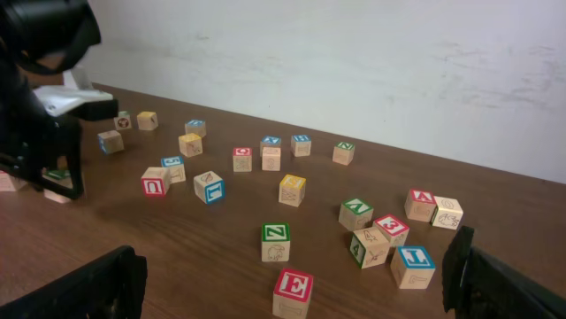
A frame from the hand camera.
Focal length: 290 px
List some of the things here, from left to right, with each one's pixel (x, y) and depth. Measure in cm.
wooden alphabet block: [110, 142], 51.2 cm
wooden alphabet block: [147, 120], 60.6 cm
wooden alphabet block: [156, 182], 40.5 cm
wooden alphabet block: [174, 165], 43.8 cm
wooden alphabet block: [190, 144], 51.7 cm
wooden alphabet block: [196, 127], 57.7 cm
wooden alphabet block: [209, 186], 39.5 cm
wooden alphabet block: [241, 157], 47.5 cm
wooden alphabet block: [268, 141], 52.2 cm
wooden alphabet block: [271, 160], 48.7 cm
wooden alphabet block: [275, 237], 31.1 cm
wooden alphabet block: [292, 188], 40.1 cm
wooden alphabet block: [293, 290], 25.4 cm
wooden alphabet block: [301, 145], 53.3 cm
wooden alphabet block: [343, 152], 51.8 cm
wooden alphabet block: [355, 213], 35.4 cm
wooden alphabet block: [394, 230], 32.8 cm
wooden alphabet block: [411, 267], 28.3 cm
wooden alphabet block: [420, 206], 38.6 cm
wooden alphabet block: [447, 213], 37.0 cm

